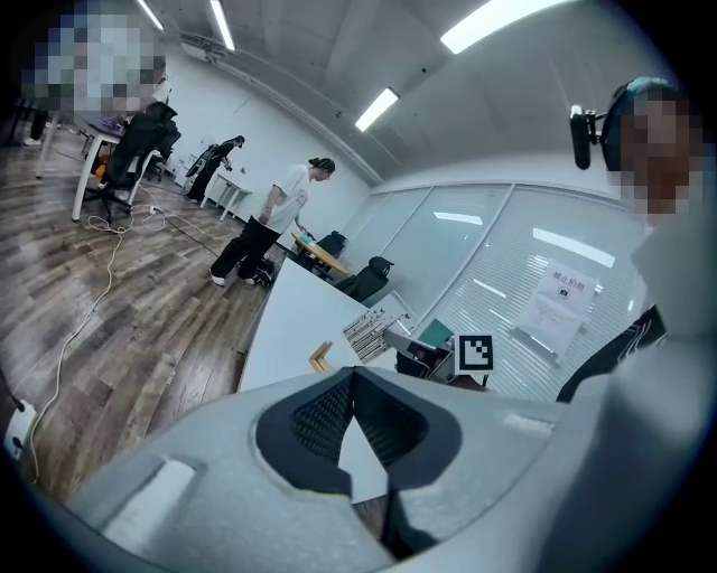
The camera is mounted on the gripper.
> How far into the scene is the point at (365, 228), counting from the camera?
3.05 meters.
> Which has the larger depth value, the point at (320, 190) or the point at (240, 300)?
The point at (320, 190).
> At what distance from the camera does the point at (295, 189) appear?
1.42 meters.
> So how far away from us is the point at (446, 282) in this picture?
1.27 meters.
